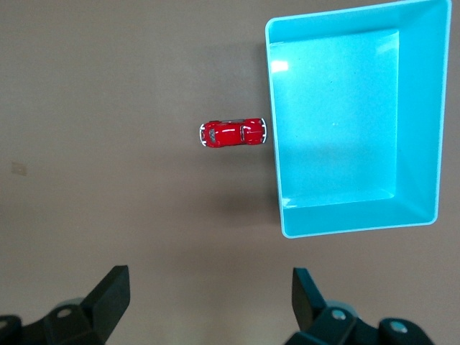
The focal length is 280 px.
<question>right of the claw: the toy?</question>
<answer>yep</answer>
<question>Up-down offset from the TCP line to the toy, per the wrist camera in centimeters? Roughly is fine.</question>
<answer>9 cm up</answer>
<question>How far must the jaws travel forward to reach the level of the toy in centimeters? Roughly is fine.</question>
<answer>approximately 30 cm</answer>
